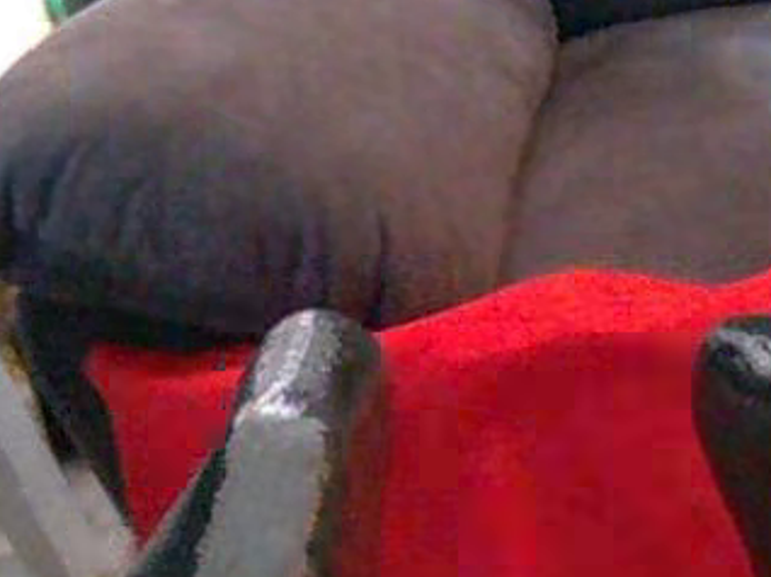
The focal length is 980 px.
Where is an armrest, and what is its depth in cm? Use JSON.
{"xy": [277, 129], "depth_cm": 43.4}
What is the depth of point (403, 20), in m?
0.55
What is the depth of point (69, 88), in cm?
44.5
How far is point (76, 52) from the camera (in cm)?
47.1
